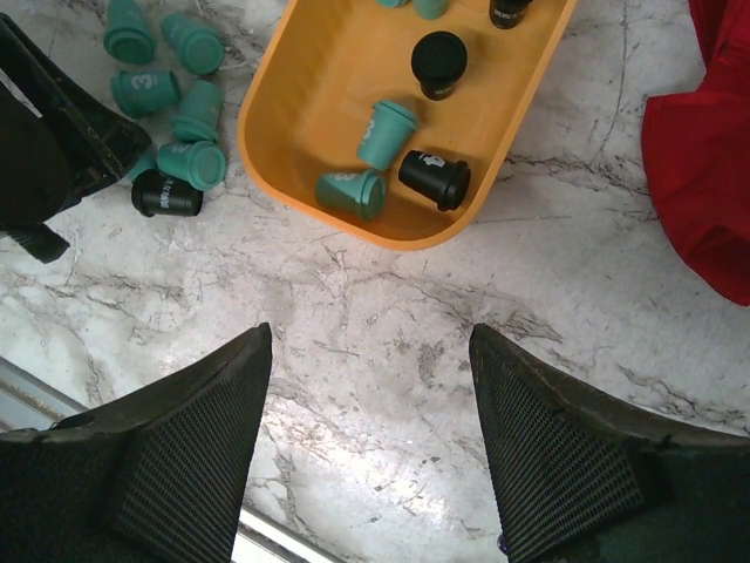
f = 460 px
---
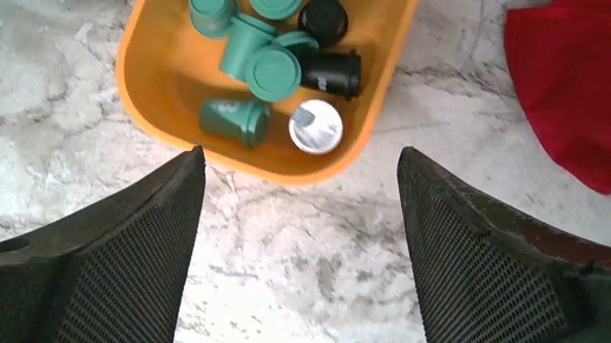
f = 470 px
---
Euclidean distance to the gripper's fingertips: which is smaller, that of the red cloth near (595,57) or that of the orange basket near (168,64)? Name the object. the orange basket
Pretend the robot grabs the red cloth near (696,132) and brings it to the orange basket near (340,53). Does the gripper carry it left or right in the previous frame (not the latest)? left
